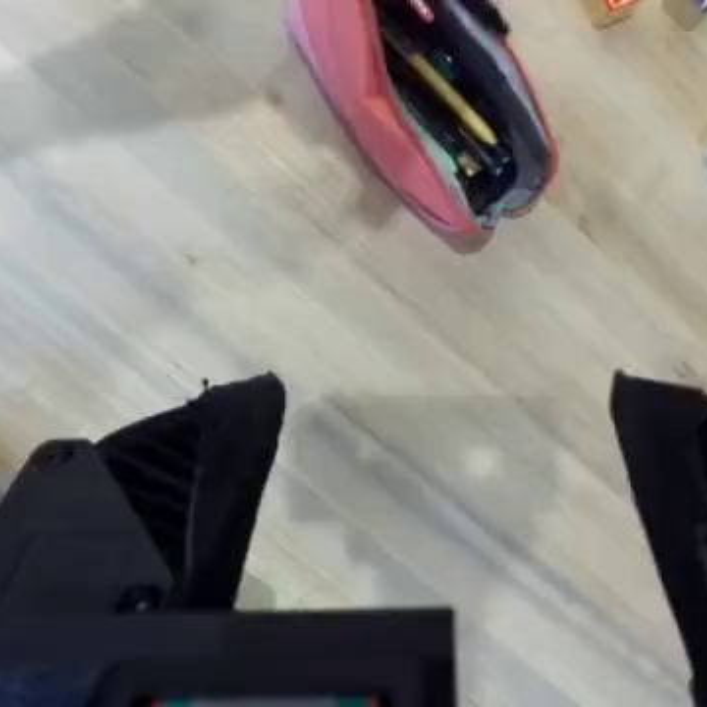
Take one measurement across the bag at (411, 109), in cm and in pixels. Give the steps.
Real span ≈ 12.1 cm
Endpoints: (357, 140), (511, 54)
Apparent span = √((511 - 357)² + (140 - 54)²) = 176 px
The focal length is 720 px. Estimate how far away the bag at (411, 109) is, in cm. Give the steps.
Depth = focal length · real span / apparent span = 720 · 12.1 / 176 = 49.5 cm
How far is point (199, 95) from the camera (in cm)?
51.1
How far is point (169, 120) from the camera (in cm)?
50.8
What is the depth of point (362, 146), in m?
0.52
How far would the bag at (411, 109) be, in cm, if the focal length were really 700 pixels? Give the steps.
Depth = focal length · real span / apparent span = 700 · 12.1 / 176 = 48.1 cm
